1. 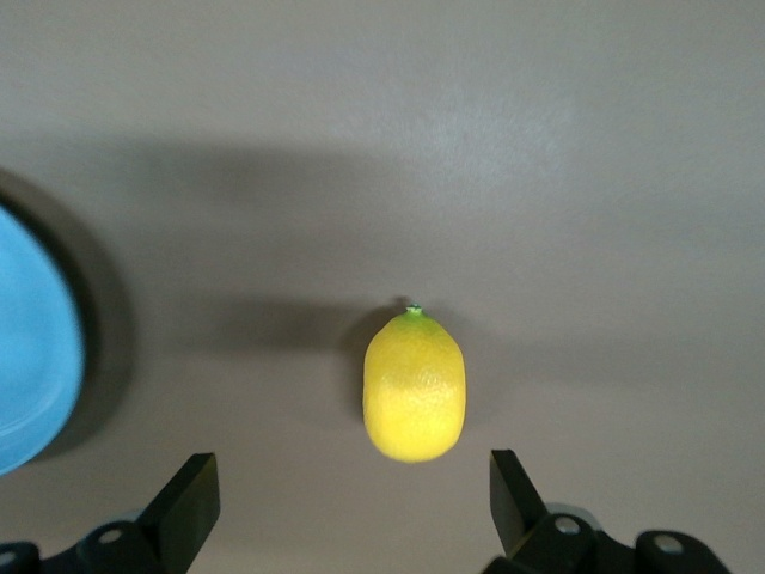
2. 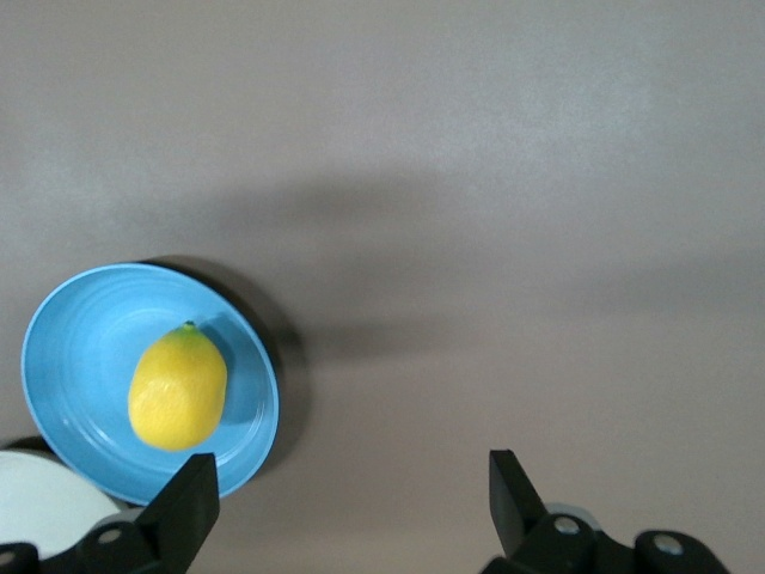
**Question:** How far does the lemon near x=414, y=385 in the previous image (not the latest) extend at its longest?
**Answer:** 3.5 in

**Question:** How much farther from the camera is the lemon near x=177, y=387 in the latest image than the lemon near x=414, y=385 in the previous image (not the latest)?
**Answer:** 2.3 in

